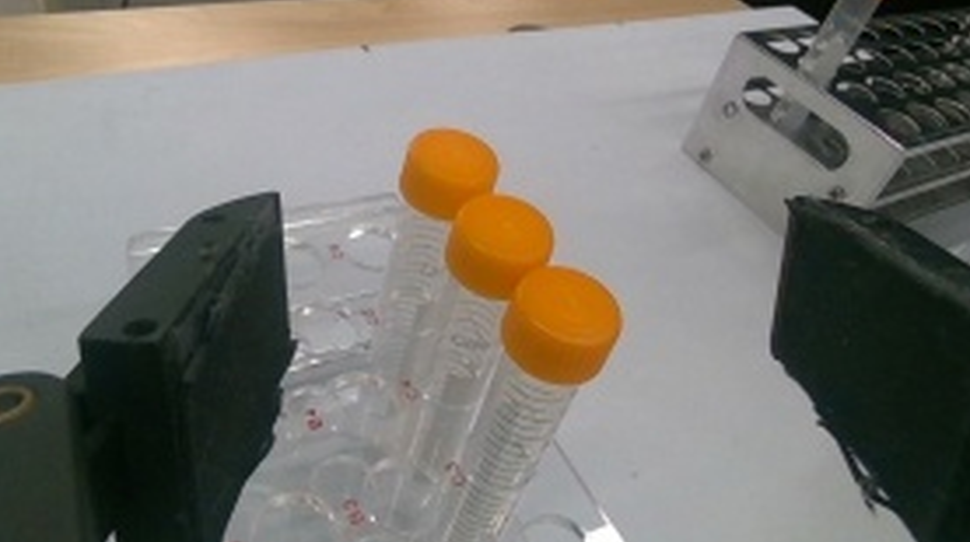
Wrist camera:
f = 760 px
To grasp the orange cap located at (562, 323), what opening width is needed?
0.7in.
